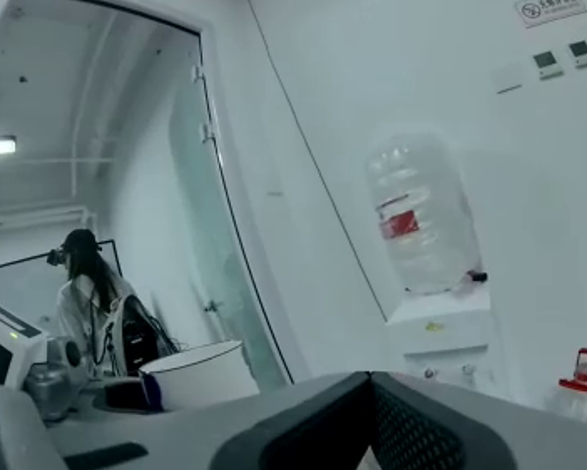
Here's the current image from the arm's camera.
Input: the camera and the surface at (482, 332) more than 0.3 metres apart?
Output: yep
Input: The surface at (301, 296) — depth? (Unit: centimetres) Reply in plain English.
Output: From where the picture was taken, the surface at (301, 296) is about 108 centimetres away.
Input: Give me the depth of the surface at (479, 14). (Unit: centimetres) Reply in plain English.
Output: The surface at (479, 14) has a depth from the camera of 54 centimetres.
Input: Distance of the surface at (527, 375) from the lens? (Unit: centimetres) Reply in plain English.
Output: The depth of the surface at (527, 375) is 56 centimetres.
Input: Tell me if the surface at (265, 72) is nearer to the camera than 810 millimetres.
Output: nope
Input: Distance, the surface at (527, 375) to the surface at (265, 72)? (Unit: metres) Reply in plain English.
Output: In the real scene, the surface at (527, 375) and the surface at (265, 72) are separated by 1.75 metres, point to point.
